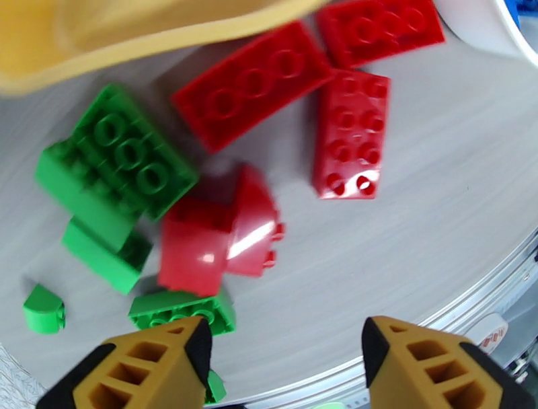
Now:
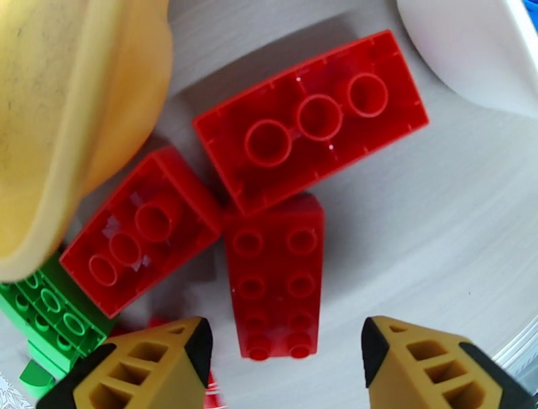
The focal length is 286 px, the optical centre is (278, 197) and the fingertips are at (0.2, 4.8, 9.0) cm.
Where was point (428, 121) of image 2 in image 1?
[444, 40]
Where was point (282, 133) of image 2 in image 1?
[372, 26]
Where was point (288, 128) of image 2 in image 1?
[375, 24]
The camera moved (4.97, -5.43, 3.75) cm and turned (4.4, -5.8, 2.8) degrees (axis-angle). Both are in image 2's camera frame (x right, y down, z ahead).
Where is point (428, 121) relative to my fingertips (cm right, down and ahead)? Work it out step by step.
Match in image 1: (444, 40)
Lens distortion: too large to triangulate
Estimated depth: about 7.5 cm
Right of the camera: about 4.6 cm
Down from the camera: about -2.3 cm
From the fingertips = (right, down, depth) - fingertips = (4.6, -2.3, 7.5) - (0.2, 4.8, 9.0) = (4.4, -7.1, -1.5) cm
Between the fingers? no
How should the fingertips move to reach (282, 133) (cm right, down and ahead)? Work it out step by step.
Match in image 1: (372, 26)
Lens distortion: too large to triangulate
Estimated depth: about 7.6 cm
Right of the camera = (x - centre x) * depth / focal length = (282 - 278) * 7.6 / 286 = 0.1 cm
Down from the camera = (y - centre y) * depth / focal length = (133 - 197) * 7.6 / 286 = -1.7 cm
From the fingertips = (right, down, depth) - fingertips = (0.1, -1.7, 7.6) - (0.2, 4.8, 9.0) = (-0.1, -6.5, -1.4) cm
Between the fingers? no
